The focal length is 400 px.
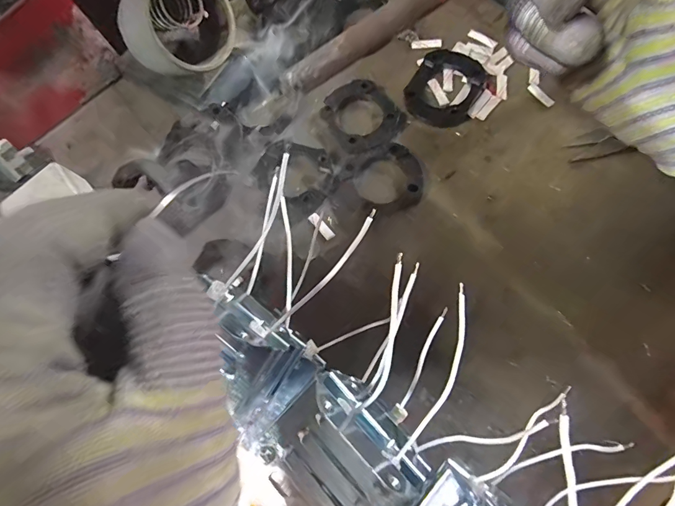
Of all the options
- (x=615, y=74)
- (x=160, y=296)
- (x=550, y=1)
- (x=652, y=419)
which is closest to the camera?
(x=160, y=296)

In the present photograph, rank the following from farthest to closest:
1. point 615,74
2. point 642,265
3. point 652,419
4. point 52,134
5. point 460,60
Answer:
point 52,134, point 460,60, point 642,265, point 652,419, point 615,74

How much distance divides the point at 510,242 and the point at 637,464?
141mm

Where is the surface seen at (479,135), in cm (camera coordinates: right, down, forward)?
(10.5, -8.7, 29.5)

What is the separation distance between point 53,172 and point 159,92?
108 millimetres

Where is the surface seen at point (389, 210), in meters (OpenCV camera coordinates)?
(0.037, -0.030, 0.283)

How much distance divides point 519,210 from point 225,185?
208mm

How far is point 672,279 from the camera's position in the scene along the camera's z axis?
25.1cm

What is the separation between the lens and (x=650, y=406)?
0.748ft

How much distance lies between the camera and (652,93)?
16.4cm

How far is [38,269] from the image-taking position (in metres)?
0.090

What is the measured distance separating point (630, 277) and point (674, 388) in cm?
6.7

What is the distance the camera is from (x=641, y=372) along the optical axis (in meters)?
0.234

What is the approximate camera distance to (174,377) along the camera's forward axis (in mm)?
101

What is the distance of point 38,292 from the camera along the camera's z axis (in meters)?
0.088

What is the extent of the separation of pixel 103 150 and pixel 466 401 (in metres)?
0.333

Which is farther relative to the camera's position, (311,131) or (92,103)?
(92,103)

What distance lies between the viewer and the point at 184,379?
103 mm

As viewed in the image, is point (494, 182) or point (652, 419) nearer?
point (652, 419)

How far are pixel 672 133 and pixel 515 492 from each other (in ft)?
0.635

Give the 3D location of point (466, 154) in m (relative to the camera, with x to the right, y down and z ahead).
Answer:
(0.094, -0.071, 0.290)

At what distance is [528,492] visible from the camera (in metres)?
0.218

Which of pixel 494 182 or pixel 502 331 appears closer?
pixel 502 331
